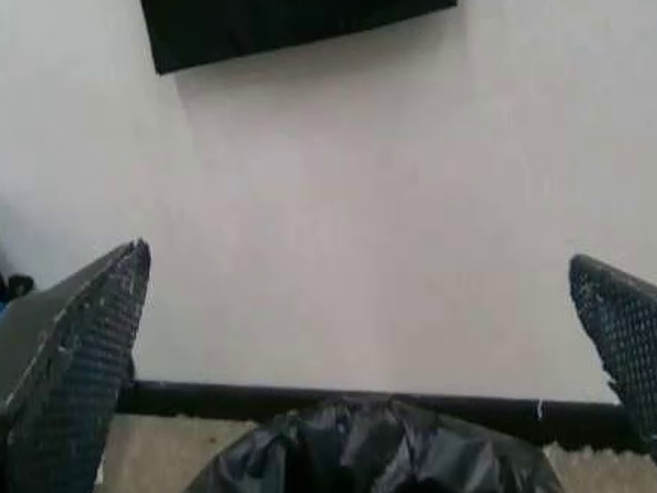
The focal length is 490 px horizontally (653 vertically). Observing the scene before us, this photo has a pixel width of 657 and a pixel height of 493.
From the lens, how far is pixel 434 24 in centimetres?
45.3

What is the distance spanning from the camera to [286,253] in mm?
598

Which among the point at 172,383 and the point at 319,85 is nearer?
the point at 319,85

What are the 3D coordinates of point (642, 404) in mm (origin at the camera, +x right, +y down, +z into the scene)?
(61, 23, 100)

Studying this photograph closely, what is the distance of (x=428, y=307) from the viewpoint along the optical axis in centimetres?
57.9

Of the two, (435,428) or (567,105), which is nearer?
(435,428)

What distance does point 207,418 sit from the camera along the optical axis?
0.748 m

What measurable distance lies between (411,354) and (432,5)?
0.316m

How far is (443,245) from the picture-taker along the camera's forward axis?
0.542m

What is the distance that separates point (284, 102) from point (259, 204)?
0.106m

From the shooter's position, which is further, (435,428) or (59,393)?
(435,428)

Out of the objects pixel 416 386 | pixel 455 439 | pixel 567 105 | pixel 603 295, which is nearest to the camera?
pixel 603 295

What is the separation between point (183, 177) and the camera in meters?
0.592

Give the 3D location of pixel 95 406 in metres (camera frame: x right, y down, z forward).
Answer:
(-0.044, 0.023, 0.089)

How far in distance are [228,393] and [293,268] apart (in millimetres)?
216

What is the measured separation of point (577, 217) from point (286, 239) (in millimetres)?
310

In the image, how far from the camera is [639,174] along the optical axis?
463mm

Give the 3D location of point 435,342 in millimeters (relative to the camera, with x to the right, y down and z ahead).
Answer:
(126, 86, 597)

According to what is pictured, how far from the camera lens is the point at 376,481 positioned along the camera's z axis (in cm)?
31.0

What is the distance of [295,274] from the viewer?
0.608 m

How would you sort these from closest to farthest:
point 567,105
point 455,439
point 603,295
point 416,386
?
point 603,295
point 455,439
point 567,105
point 416,386

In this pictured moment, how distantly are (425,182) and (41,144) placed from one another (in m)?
0.499

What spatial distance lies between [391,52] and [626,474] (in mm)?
439
